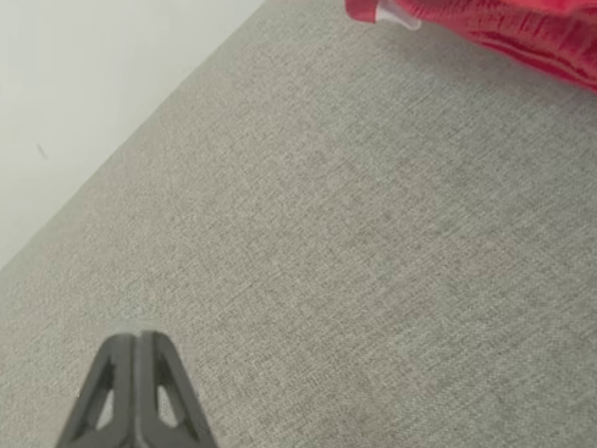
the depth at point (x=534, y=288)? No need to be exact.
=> 18 cm.
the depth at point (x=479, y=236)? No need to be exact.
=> 20 cm.
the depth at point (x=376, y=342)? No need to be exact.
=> 19 cm.
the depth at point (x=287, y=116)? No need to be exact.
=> 30 cm.
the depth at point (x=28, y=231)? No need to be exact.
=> 62 cm.
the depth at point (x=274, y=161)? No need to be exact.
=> 28 cm.
